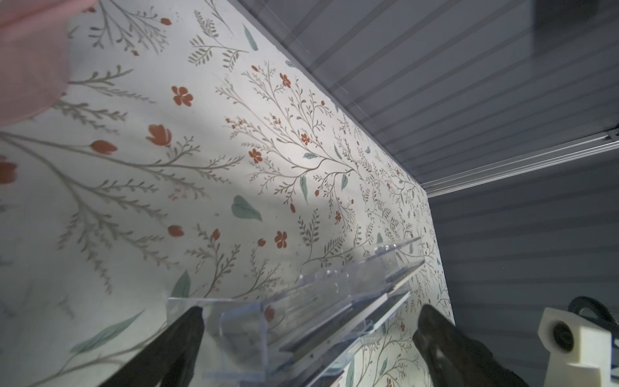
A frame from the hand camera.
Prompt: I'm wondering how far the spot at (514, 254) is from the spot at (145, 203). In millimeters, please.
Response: 794 mm

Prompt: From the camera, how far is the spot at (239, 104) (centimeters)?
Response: 21.8 cm

